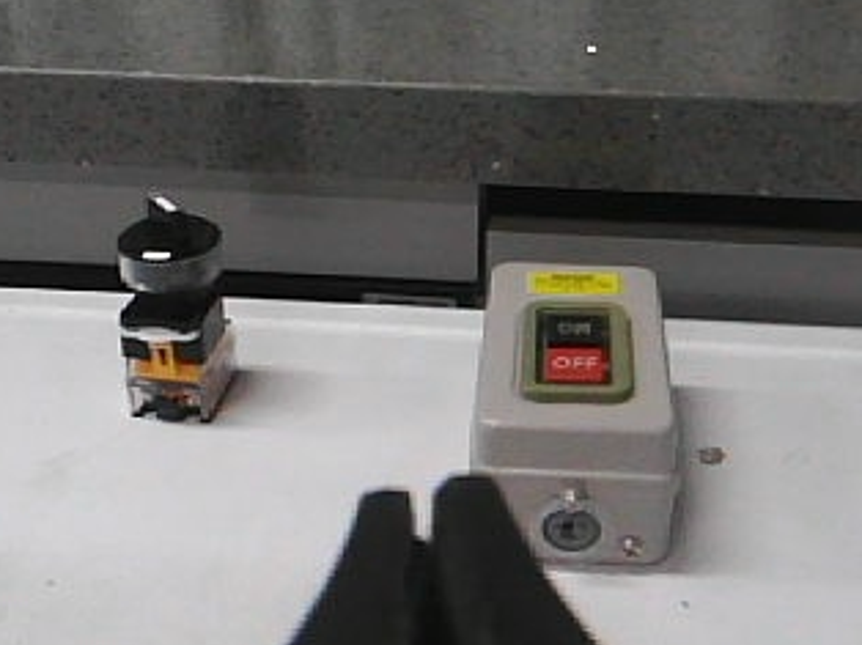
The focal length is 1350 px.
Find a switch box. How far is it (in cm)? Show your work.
Location: (577, 407)
Edge pixels: (473, 414), (679, 414)
Size in pixels = 679 − 473 = 206 px
Physical size ≈ 5.8 cm
Depth = focal length × physical size / size in pixels = 1350 × 5.8 / 206 = 38.0 cm
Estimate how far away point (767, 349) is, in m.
0.51
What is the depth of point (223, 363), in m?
0.48
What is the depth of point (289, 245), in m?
0.55
